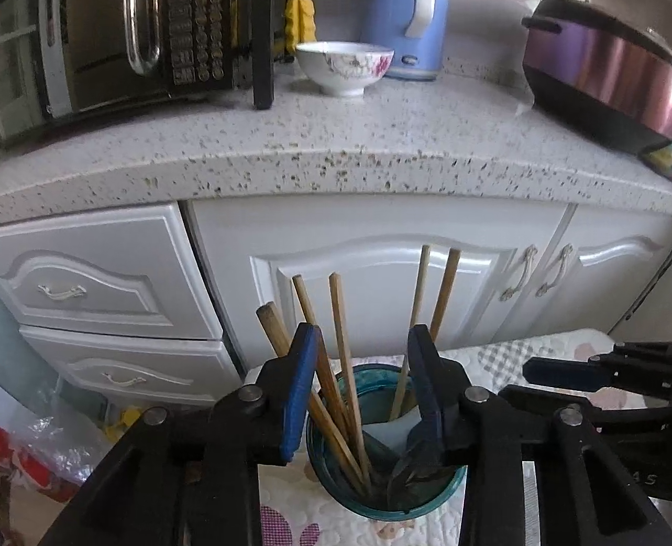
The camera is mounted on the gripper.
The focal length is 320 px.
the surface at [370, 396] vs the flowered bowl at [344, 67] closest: The surface at [370, 396].
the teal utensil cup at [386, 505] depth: 195 millimetres.
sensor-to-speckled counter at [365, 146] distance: 250 millimetres.
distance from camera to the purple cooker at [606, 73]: 285 millimetres.
